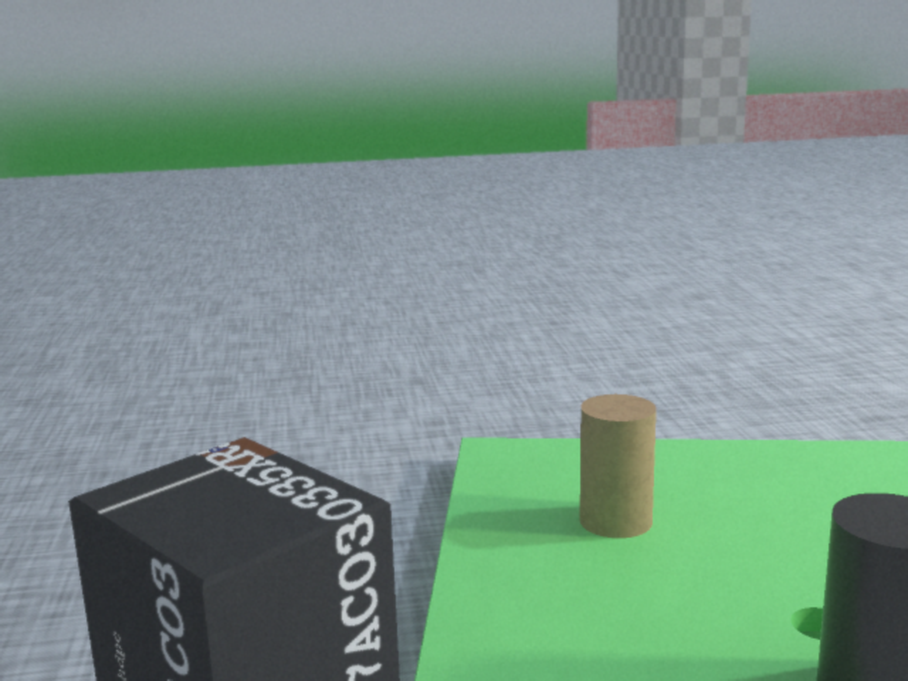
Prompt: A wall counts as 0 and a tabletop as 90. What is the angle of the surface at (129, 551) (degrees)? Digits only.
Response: 1

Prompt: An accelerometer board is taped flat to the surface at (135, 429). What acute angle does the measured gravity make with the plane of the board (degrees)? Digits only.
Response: 90

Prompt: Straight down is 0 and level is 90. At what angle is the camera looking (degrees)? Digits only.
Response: 72

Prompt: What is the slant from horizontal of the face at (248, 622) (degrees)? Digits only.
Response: 90

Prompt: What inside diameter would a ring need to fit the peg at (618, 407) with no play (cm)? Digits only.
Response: 2.3

